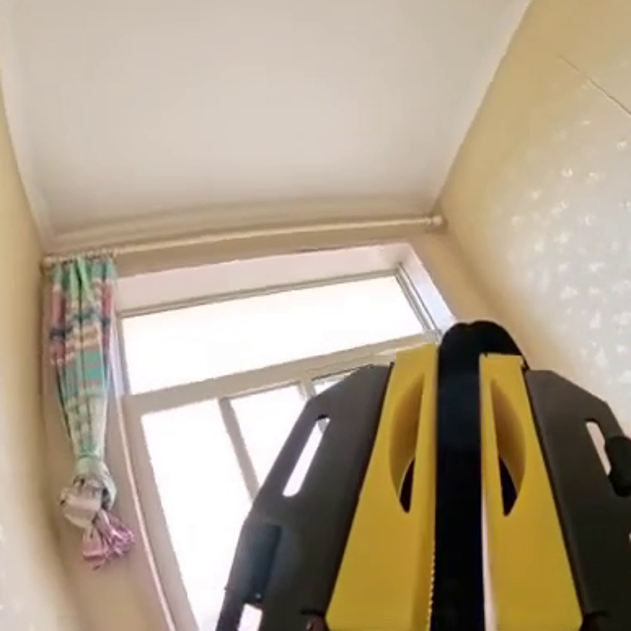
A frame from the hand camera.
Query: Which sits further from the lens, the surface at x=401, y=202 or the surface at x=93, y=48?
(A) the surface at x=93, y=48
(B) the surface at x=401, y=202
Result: (B) the surface at x=401, y=202
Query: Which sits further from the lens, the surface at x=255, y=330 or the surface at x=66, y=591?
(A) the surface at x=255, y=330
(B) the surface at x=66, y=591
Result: (A) the surface at x=255, y=330
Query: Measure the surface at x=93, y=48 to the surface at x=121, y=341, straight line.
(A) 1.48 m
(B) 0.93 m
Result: (A) 1.48 m
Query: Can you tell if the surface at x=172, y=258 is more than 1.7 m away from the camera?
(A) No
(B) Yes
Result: (B) Yes
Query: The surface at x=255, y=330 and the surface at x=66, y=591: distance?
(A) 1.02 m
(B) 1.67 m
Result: (B) 1.67 m
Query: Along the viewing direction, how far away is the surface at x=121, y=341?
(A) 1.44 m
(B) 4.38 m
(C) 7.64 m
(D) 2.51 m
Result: (D) 2.51 m
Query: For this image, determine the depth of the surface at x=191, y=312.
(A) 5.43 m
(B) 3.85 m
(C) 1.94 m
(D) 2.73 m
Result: (D) 2.73 m
